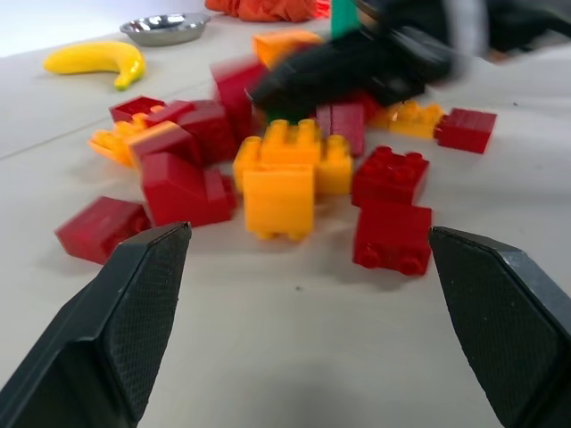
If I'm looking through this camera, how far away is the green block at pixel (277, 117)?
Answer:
22 cm
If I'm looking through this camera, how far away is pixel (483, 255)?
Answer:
8 cm
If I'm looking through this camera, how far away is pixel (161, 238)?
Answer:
8 cm
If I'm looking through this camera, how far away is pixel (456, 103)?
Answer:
29 cm
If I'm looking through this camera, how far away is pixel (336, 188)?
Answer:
19 cm
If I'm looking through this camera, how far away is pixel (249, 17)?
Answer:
66 cm
